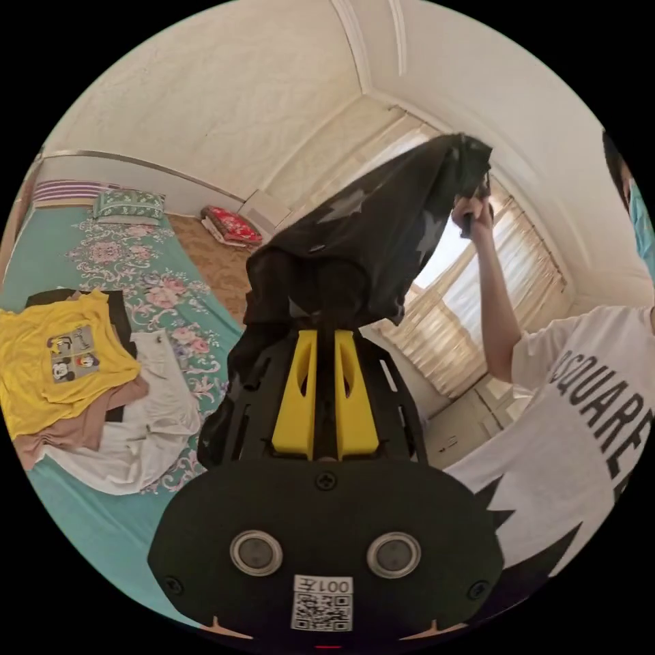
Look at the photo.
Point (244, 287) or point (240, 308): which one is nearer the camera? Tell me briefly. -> Should be point (240, 308).
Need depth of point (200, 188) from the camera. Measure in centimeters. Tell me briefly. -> It's 129.4 centimetres away.
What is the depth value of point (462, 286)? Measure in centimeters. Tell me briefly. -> Close to 176.1 centimetres.
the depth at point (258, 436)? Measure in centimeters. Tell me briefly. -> The camera is 6.3 centimetres from point (258, 436).
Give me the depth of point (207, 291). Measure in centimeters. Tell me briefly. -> Maybe 97.0 centimetres.
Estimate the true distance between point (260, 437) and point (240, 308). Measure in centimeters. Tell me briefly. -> 119.6 centimetres or so.
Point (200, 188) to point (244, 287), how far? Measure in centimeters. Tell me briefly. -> roughly 122.8 centimetres
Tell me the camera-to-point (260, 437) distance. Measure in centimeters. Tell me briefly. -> Maybe 6.2 centimetres.
